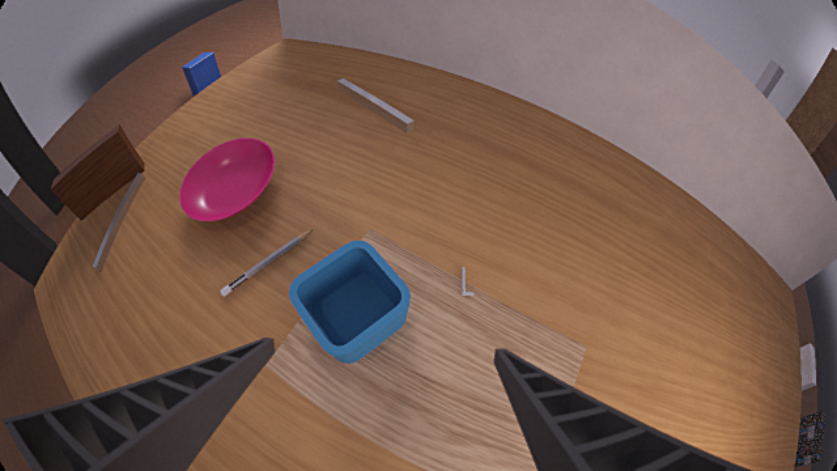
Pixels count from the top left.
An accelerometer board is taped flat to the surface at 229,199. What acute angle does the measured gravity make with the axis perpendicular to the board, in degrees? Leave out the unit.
0
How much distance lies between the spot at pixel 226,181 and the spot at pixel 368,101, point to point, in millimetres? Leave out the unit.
278
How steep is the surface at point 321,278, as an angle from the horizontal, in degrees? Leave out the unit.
89
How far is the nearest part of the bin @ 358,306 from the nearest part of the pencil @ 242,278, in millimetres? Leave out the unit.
69
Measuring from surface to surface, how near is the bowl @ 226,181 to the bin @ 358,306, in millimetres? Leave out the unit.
144
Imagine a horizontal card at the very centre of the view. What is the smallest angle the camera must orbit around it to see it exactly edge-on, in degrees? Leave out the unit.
58
